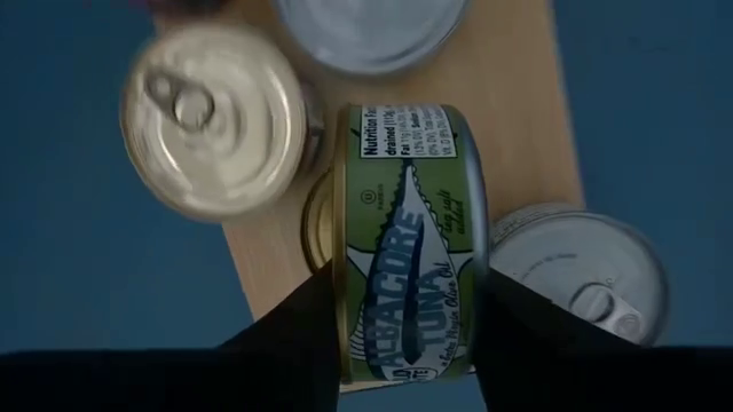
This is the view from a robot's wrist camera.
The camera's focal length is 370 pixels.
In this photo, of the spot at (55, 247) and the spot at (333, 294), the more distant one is the spot at (55, 247).
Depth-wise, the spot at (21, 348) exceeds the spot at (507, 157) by 0.113 m.
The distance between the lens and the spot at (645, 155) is 0.217 m.
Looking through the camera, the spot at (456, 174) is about 0.082 m away.
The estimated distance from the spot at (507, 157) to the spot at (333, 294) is 0.140 m.
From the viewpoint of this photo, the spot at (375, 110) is 0.095 m away.
